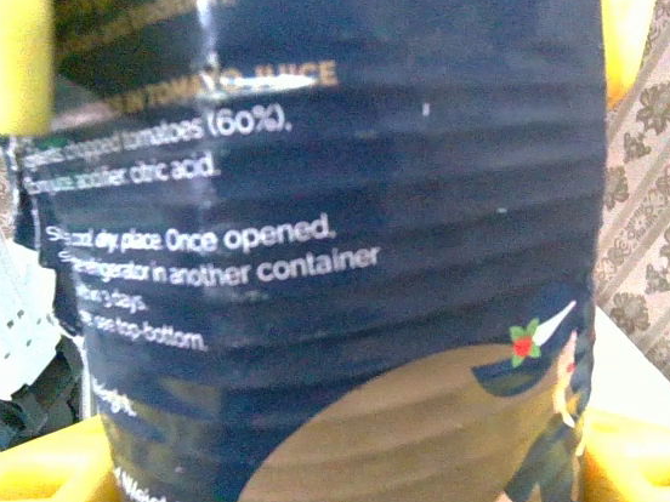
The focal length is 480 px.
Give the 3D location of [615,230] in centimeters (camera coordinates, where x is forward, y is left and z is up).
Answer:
(71.7, -43.7, 3.1)

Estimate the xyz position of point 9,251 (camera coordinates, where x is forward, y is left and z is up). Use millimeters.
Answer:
(341, 231, 0)

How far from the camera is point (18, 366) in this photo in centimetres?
37.8

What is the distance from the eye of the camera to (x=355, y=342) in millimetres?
49

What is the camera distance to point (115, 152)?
0.159 feet

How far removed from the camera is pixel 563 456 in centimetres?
6.0

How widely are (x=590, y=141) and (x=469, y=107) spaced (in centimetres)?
2.0

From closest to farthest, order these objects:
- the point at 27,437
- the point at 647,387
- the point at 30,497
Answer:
the point at 30,497 → the point at 27,437 → the point at 647,387

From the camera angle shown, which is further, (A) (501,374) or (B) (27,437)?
(B) (27,437)

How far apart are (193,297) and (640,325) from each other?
817mm

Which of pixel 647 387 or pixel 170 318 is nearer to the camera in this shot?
pixel 170 318

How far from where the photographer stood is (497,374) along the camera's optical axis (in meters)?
0.05

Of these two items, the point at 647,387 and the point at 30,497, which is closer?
the point at 30,497

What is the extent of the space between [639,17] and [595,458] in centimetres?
6.6

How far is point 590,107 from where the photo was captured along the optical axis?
5.7cm

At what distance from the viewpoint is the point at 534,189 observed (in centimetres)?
5.4

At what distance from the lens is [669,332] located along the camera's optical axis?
659mm

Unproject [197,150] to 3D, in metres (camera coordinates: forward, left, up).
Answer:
(0.045, 0.013, 0.009)

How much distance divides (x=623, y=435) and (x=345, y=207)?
6.2 cm

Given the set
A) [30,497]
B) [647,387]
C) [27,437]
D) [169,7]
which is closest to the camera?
[169,7]

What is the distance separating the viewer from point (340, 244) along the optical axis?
47mm

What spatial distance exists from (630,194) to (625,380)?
27.0 cm
